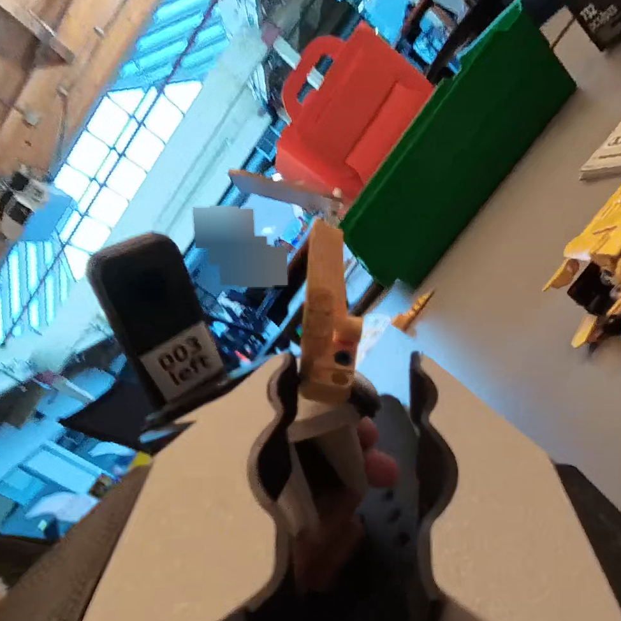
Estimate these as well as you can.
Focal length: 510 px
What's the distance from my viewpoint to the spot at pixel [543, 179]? 18.6 inches
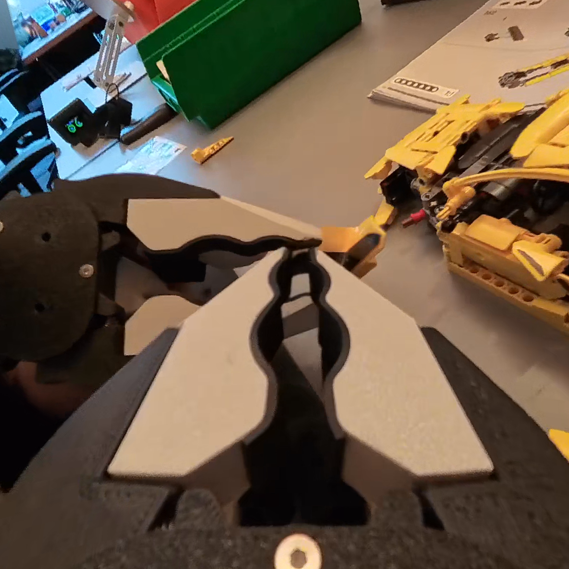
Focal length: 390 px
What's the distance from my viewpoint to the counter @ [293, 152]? 15.8 inches
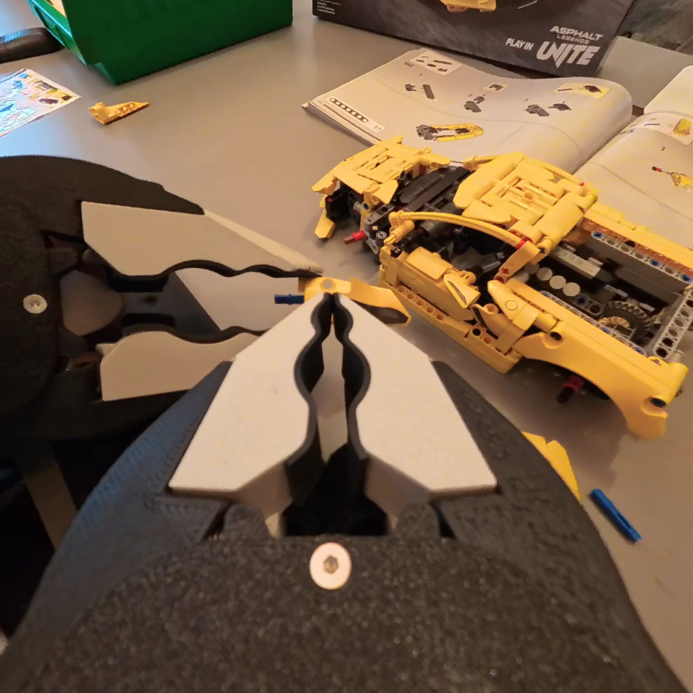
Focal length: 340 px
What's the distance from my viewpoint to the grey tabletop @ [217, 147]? 12.7 inches
